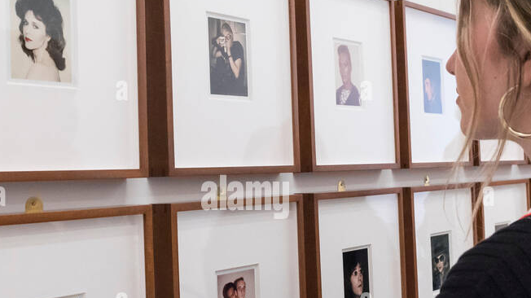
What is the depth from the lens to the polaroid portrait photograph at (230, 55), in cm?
98.8
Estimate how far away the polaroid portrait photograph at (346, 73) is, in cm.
122.3
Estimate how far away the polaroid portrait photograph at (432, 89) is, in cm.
143.8
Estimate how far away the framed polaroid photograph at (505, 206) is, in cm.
166.3
